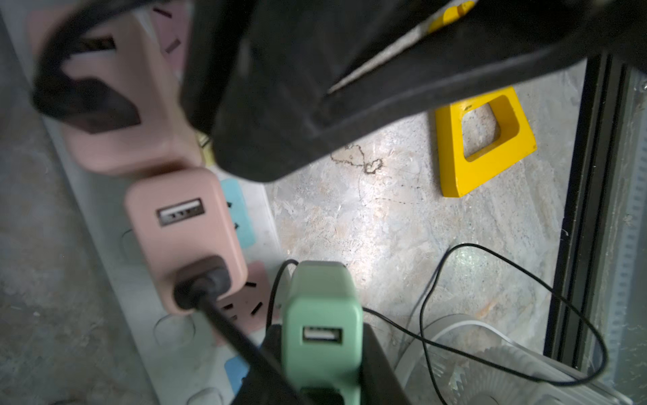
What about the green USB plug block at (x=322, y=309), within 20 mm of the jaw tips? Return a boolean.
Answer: False
